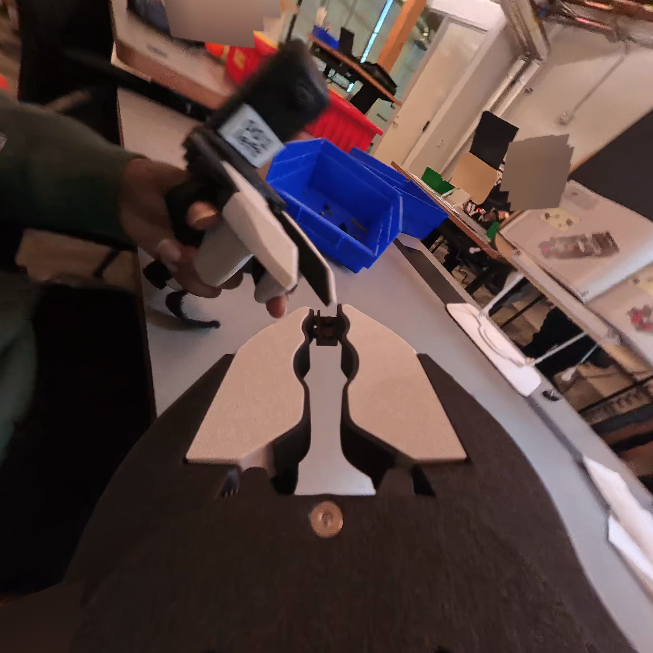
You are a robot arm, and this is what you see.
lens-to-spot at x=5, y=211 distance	23.0cm
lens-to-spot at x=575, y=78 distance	363.7cm
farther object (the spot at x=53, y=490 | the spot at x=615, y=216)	the spot at x=615, y=216
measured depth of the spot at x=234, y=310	27.7cm
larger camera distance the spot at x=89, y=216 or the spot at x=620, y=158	the spot at x=620, y=158
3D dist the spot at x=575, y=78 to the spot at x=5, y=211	588.2cm
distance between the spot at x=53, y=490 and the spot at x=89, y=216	20.9cm
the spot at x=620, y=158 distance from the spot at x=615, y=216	11.6cm
